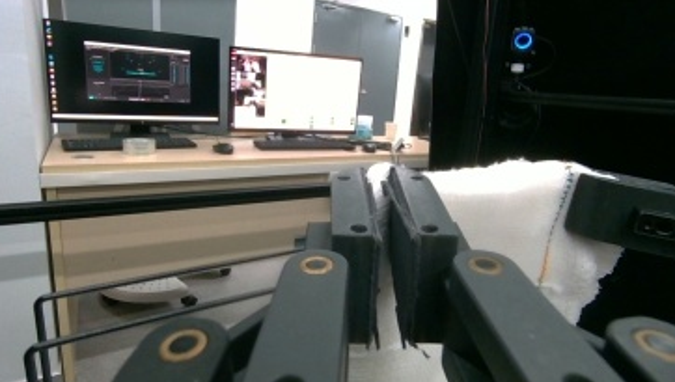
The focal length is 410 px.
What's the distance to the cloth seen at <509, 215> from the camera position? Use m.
0.16 m.
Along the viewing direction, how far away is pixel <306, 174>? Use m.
1.56 m.
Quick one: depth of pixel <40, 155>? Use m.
1.14 m.
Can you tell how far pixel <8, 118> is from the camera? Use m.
1.04 m.
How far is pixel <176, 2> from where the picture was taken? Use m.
1.71 m.
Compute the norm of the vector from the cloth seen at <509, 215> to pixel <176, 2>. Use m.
1.92 m.
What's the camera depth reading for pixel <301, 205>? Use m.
1.63 m.
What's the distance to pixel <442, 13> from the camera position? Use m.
1.34 m.
